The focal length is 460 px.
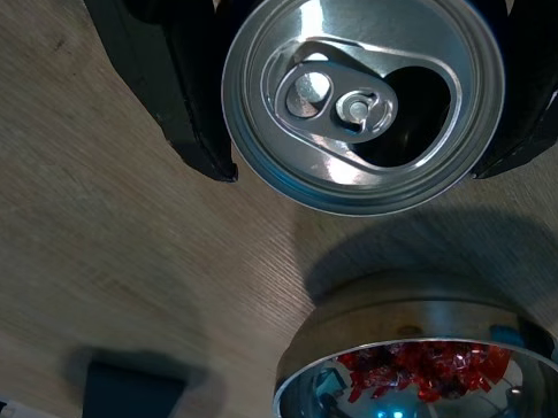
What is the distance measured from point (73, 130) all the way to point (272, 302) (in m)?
0.17

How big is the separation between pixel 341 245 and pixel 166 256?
11.2 cm

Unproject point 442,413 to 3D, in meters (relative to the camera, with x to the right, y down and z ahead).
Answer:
(0.120, 0.151, 0.320)

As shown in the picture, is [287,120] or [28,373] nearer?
[287,120]

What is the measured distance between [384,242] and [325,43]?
205 mm

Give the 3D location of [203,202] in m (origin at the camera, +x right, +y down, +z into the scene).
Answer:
(-0.041, -0.003, 0.256)

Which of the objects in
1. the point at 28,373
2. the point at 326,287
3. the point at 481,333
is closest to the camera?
the point at 481,333

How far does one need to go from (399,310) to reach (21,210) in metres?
0.23

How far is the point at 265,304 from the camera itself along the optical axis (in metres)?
0.33

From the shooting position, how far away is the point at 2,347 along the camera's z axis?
432 mm

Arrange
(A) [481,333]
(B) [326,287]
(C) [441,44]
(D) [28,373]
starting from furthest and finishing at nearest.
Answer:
(D) [28,373] → (B) [326,287] → (A) [481,333] → (C) [441,44]

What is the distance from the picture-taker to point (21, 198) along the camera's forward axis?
0.894ft

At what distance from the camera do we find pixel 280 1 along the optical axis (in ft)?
0.24

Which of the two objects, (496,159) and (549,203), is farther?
(549,203)

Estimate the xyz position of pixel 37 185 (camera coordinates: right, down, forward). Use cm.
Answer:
(-13.3, -1.3, 26.2)

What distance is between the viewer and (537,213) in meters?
0.24

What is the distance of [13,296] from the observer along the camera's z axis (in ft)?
1.18

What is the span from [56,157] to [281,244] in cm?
12.8

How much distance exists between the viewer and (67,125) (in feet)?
0.75

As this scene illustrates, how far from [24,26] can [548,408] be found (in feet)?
1.17

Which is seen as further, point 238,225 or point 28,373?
point 28,373

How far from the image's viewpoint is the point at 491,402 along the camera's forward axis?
1.018 ft

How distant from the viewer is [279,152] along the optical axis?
94 mm
